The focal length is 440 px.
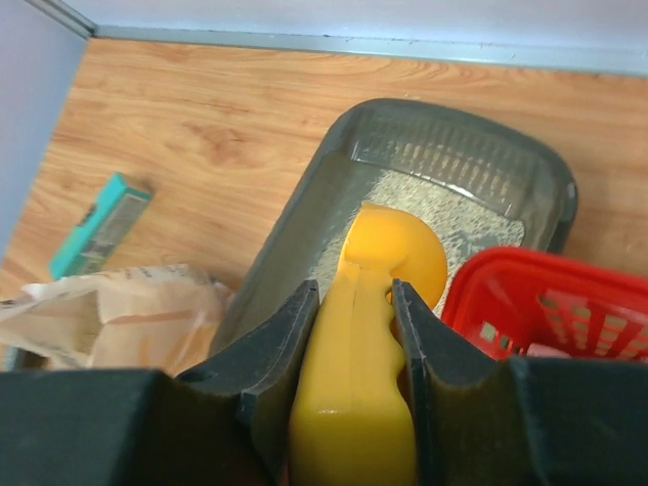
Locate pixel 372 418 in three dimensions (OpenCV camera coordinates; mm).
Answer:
(9, 32, 80)

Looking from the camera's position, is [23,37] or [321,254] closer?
[321,254]

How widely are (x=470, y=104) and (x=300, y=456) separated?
0.460m

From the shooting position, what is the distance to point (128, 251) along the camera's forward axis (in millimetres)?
684

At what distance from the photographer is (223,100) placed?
0.653m

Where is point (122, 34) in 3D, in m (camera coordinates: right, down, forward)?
(-0.369, -0.385, 0.824)

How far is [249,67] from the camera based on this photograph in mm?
644

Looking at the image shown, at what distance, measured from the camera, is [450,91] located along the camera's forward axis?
483 millimetres

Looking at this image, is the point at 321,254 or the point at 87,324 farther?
the point at 321,254

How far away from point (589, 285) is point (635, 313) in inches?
0.88

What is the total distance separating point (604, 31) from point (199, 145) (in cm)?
52.4

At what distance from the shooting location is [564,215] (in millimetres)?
336

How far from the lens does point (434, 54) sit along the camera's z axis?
1.679 feet

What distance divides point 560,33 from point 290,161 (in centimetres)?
33.5

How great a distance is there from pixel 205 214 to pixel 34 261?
388mm

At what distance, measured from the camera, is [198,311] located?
1.588ft

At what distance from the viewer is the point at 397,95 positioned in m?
0.514

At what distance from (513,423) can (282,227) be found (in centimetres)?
40.9

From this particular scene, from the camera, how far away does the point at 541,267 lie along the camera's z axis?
189 millimetres

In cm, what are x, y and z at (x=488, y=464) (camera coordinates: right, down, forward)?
(1.7, 2.2, 4.3)

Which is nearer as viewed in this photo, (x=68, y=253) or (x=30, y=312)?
(x=30, y=312)

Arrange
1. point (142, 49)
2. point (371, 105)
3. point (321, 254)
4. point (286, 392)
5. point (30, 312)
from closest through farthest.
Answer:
point (286, 392) < point (30, 312) < point (371, 105) < point (321, 254) < point (142, 49)

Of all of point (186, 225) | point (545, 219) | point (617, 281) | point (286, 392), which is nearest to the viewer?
point (286, 392)
